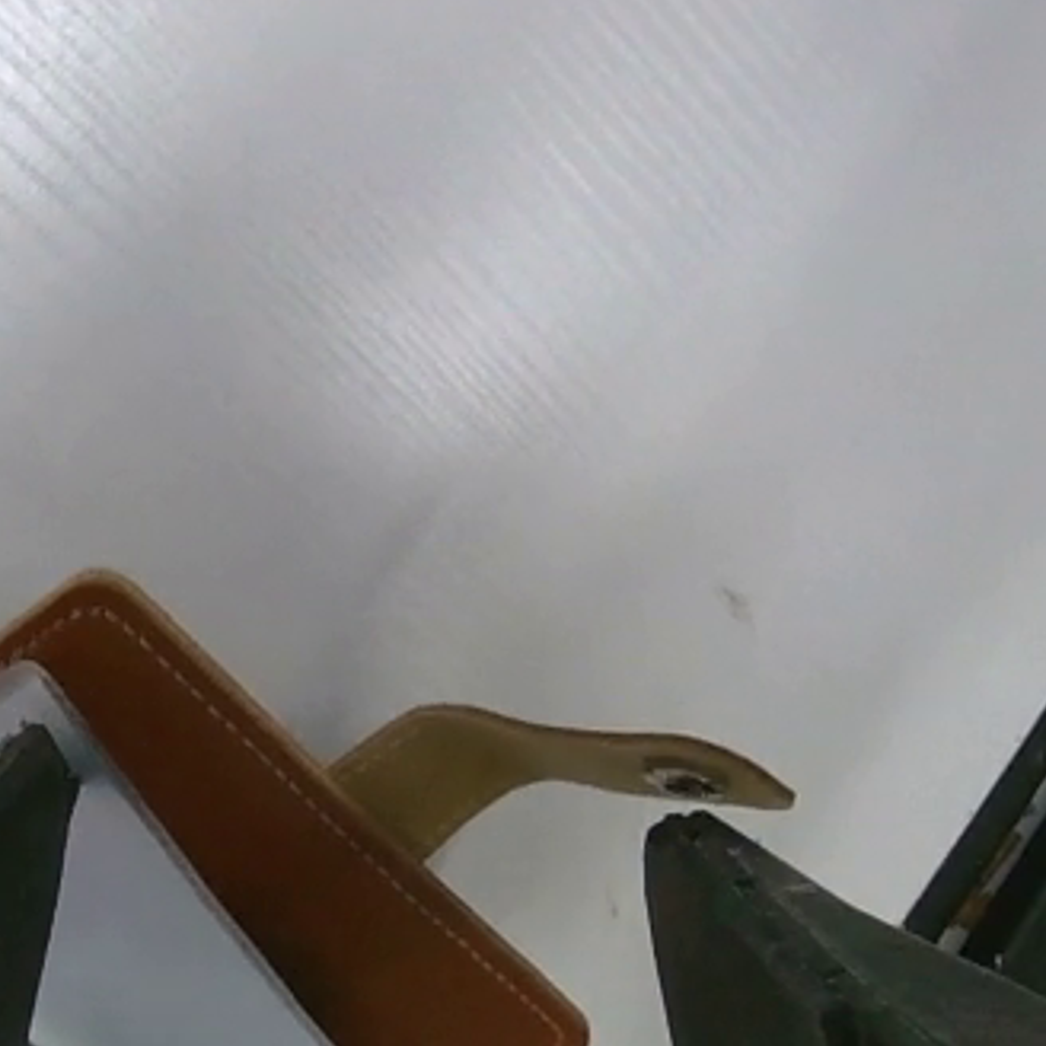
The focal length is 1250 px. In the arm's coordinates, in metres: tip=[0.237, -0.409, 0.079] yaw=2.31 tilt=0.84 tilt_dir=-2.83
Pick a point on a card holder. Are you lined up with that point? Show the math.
Card holder: pixel (314, 853)
Where the gripper would land, going straight down: (331, 830)
Gap right in the picture ≈ -0.002 m
Gap up in the picture ≈ -0.004 m
Picture right, in the arm's axes = (cos(yaw), sin(yaw)) = (cos(2.31), sin(2.31)) = (-0.674, 0.739)
Picture up, in the arm's axes = (-sin(yaw), cos(yaw)) = (-0.739, -0.674)
Move = gap right · picture right + gap up · picture up = -0.002 · (-0.674, 0.739) + (-0.004) · (-0.739, -0.674) = (0.004, 0.001) m
Target = tip + move = (0.237, -0.409) + (0.004, 0.001) = (0.241, -0.408) m
Length of the move = √(0.004² + 0.001²) = 0.004 m
Lined up (within 0.02 m)? 0.004 < 0.02, so yes
